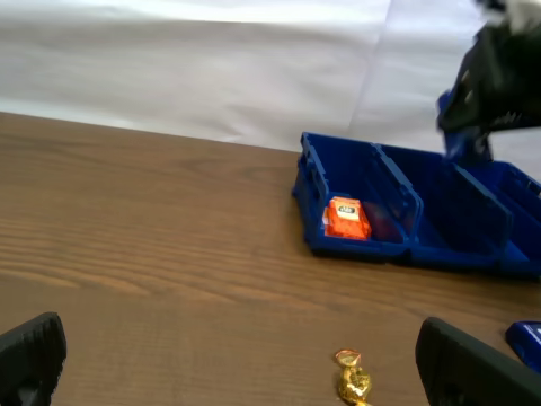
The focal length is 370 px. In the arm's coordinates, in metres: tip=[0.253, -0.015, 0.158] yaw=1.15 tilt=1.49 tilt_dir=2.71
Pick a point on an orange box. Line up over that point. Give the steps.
Orange box: pixel (345, 215)
Spot straight below the gripper: below the image
Gap right in the image ≈ 0.143 m
Gap up in the image ≈ 0.294 m
Image right, in the arm's axes = (cos(yaw), sin(yaw)) = (cos(1.15), sin(1.15)) = (0.408, 0.913)
Image up, in the arm's axes = (-sin(yaw), cos(yaw)) = (-0.913, 0.408)
Move = gap right × image right + gap up × image up = 0.143 × (0.408, 0.913) + 0.294 × (-0.913, 0.408) = (-0.210, 0.251) m
Target = tip + move = (0.253, -0.015) + (-0.210, 0.251) = (0.043, 0.236) m
Distance to move = √((-0.210)² + 0.251²) = 0.327 m
Already lined up (within 0.02 m)? 0.327 ≥ 0.02, so no
